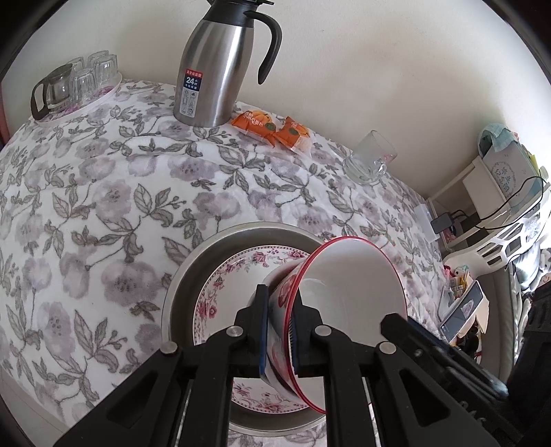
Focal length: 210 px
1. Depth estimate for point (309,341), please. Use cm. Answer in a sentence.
Along the camera's viewing axis, point (309,341) is 7.7 centimeters out.
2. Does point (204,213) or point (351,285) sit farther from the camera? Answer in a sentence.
Of point (204,213) and point (351,285), the one farther from the camera is point (204,213).
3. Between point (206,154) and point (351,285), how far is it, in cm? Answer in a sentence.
The distance separating point (351,285) and point (206,154) is roughly 29.5 centimeters.
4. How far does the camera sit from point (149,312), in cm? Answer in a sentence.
The photo places point (149,312) at a depth of 20.0 centimeters.
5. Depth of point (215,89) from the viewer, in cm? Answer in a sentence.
The estimated depth of point (215,89) from the camera is 29.4 centimeters.
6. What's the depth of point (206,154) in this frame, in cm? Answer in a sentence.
In camera coordinates, point (206,154) has a depth of 31.8 centimeters.
